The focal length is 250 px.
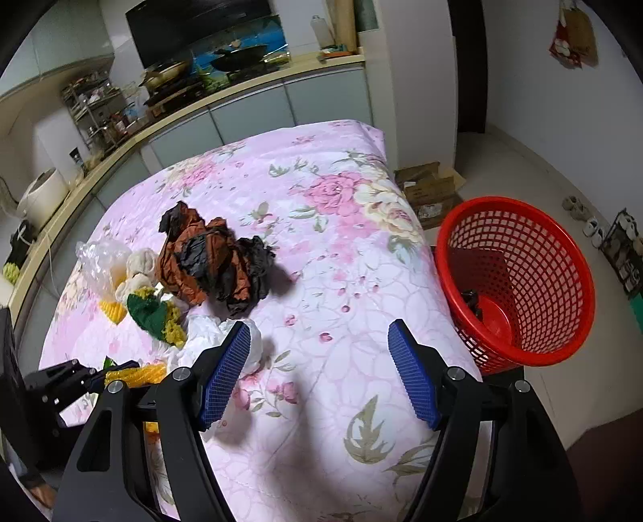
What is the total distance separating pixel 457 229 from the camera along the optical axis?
9.83 inches

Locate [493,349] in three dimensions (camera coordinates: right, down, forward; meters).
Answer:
(0.136, 0.066, 0.149)

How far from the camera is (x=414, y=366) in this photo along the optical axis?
8.5 centimetres

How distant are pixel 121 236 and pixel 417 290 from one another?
49.0 cm

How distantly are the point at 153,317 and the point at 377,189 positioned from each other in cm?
26.0

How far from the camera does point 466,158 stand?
1442 millimetres

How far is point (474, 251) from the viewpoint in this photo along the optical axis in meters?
0.294

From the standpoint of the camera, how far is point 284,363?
161mm

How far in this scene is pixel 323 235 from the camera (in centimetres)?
23.5

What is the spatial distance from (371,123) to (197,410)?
51.94 inches

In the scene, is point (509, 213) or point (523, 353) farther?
point (509, 213)

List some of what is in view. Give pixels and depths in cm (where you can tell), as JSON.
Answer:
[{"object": "red mesh basket", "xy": [518, 276]}, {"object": "kitchen counter", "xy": [225, 92], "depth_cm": 85.7}]

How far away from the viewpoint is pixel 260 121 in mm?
1000

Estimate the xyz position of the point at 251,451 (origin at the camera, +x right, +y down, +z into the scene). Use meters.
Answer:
(-0.045, 0.125, 0.125)

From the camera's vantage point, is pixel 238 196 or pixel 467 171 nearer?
pixel 238 196

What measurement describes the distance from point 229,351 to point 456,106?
118.7 cm

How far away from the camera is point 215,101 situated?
2.883ft
